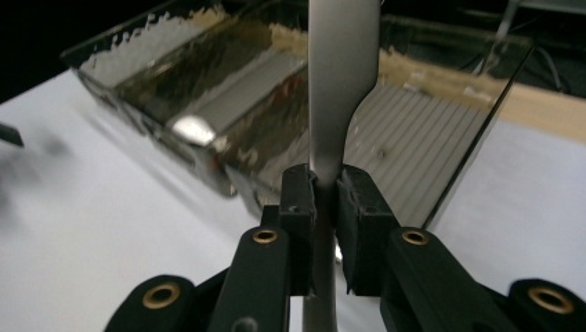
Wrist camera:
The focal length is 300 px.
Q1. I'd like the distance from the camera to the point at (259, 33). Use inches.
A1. around 18 in

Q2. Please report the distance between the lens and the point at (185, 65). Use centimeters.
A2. around 39 cm

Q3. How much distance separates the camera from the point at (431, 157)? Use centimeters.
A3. around 30 cm

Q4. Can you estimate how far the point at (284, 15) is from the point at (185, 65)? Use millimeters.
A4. around 163 mm

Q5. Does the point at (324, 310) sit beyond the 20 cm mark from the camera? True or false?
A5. false

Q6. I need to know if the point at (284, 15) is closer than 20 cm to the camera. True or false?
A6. false

